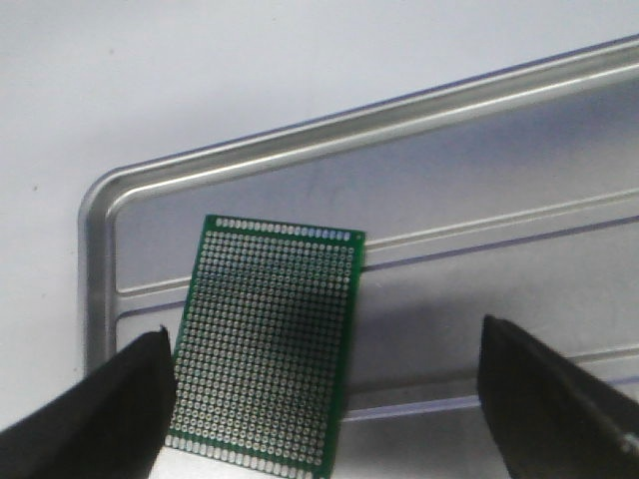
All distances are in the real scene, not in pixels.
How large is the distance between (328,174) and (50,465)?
13.1 centimetres

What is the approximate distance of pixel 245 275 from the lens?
176 mm

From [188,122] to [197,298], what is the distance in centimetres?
7.5

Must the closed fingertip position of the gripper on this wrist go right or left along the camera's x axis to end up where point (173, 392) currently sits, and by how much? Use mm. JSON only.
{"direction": "left", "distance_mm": 36}

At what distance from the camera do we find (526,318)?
0.152 metres

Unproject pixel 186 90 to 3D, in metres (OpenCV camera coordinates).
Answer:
(-0.055, -0.058, 0.209)

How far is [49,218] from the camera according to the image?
0.208 metres

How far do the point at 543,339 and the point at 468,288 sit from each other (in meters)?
0.026

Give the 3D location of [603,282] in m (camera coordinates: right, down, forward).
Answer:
(0.087, 0.017, 0.150)

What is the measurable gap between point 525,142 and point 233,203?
0.106m

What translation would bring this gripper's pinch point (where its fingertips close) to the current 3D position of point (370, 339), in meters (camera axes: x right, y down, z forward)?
(0.015, 0.004, 0.044)

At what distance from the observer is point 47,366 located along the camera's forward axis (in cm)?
18.8

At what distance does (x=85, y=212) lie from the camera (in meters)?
0.196

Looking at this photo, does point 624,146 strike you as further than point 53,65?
No

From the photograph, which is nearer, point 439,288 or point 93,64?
point 439,288

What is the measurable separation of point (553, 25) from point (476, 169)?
0.061 m

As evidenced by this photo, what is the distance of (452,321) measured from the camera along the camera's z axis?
156 mm

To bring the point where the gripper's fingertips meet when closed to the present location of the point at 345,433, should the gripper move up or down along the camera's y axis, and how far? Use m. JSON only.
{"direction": "down", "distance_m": 0.032}

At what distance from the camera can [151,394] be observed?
0.102 metres

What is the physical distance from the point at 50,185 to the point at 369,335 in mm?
151

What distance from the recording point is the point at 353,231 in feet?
0.561

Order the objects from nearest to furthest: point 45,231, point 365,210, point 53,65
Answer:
point 365,210 < point 45,231 < point 53,65

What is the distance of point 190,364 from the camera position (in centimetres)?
17.1

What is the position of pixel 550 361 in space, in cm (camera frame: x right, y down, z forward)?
(4.3, 2.5, 9.1)

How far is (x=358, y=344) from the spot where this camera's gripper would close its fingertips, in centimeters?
4.6

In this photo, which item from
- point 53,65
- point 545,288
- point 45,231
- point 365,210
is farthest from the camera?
point 53,65

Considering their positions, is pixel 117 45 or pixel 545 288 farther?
pixel 117 45
